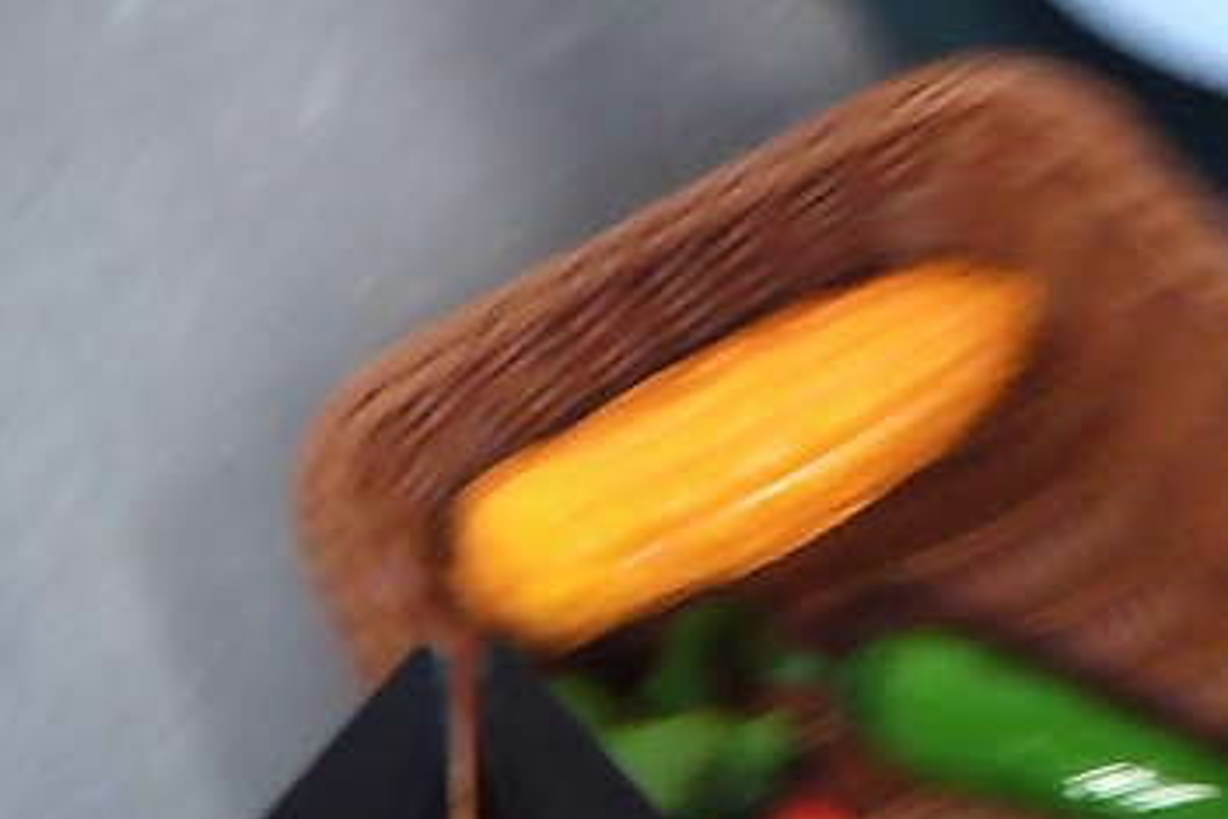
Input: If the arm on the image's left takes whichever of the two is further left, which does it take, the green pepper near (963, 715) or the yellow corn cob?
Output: the yellow corn cob
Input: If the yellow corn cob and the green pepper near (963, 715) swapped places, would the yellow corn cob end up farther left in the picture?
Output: no
